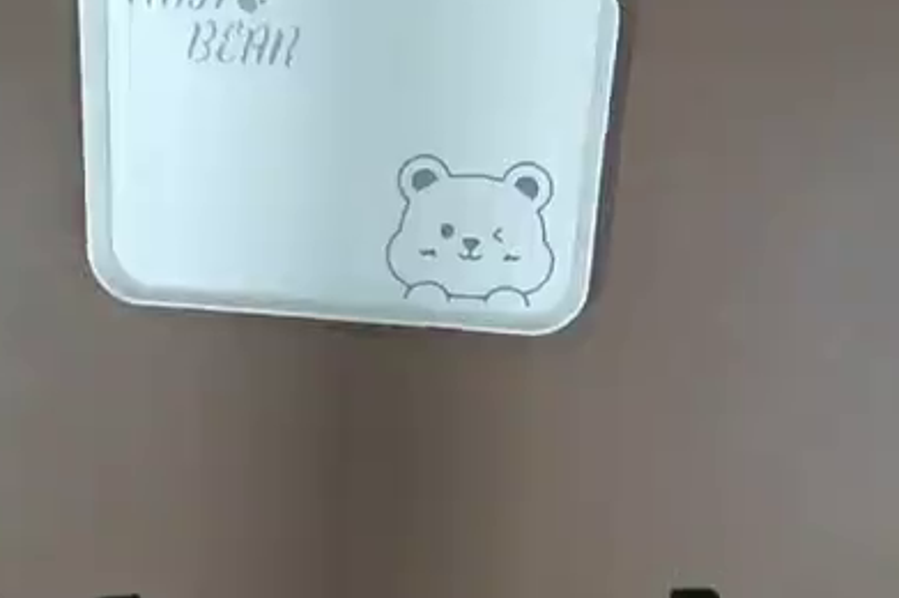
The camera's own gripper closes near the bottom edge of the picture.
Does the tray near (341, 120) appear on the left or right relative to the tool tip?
left
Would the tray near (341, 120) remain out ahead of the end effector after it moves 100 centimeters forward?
No
